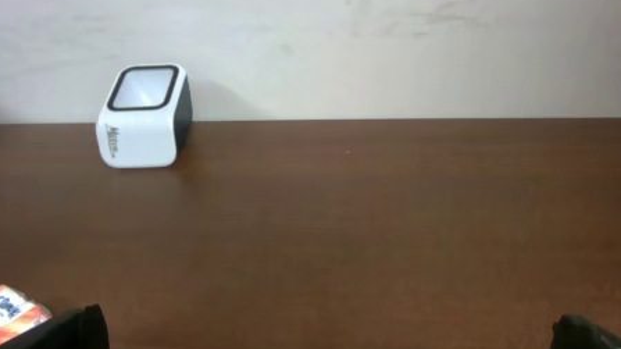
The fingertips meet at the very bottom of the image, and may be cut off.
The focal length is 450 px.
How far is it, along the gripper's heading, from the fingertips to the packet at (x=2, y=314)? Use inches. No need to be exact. 6 in.
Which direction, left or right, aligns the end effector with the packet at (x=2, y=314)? Left.
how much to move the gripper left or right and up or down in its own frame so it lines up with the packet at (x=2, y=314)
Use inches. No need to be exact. Left: 8 in / down: 6 in.
